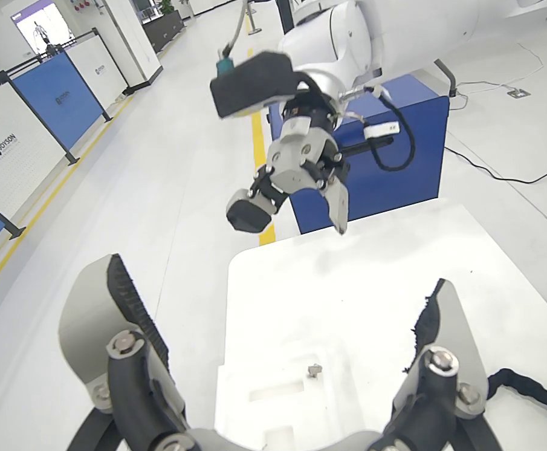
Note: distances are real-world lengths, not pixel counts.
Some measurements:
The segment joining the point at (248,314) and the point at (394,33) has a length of 1.8 feet.
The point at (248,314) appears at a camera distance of 2.0 feet.
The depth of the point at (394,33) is 1.2 feet.
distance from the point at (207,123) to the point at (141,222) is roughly 5.2 feet
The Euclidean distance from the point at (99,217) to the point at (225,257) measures 4.9 feet.
